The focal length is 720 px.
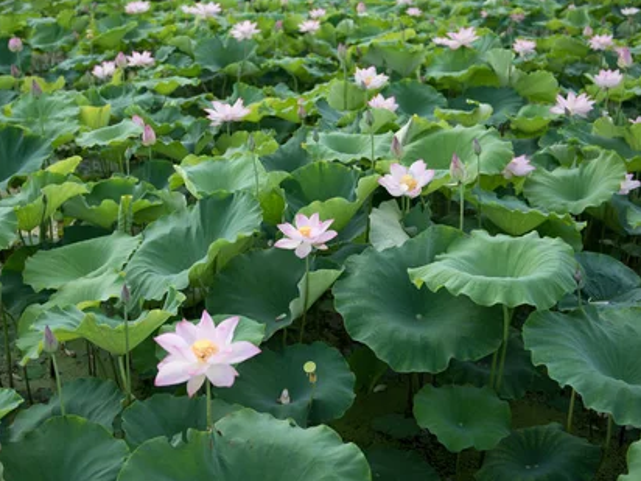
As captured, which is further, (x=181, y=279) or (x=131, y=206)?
(x=131, y=206)

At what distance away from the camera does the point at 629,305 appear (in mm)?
1610

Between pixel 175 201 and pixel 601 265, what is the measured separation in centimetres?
117

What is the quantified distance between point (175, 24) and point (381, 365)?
3364 millimetres

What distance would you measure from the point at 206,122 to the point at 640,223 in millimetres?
1668

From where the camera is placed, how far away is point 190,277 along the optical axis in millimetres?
1688

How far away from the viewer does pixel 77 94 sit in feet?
9.67

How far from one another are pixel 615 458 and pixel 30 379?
1.51 meters

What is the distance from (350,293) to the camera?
5.30 ft

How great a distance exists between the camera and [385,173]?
2151mm

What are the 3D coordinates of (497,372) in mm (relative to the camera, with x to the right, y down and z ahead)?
(400, 300, 1645)

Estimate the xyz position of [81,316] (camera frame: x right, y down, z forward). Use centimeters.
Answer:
(-50, 16, 148)

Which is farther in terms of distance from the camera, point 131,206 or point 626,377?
point 131,206

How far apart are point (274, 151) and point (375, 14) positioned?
263 cm

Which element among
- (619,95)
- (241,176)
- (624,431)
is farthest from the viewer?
(619,95)

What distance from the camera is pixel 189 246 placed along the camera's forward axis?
1.82 metres

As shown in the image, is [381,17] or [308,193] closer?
[308,193]

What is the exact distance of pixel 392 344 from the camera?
4.96 feet

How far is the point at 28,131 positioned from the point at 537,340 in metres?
1.83

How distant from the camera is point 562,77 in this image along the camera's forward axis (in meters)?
3.78

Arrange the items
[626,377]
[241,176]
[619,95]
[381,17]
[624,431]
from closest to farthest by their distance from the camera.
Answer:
[626,377], [624,431], [241,176], [619,95], [381,17]

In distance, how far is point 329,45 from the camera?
401cm

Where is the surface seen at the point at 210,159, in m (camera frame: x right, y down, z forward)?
(-0.34, -0.25, 2.21)
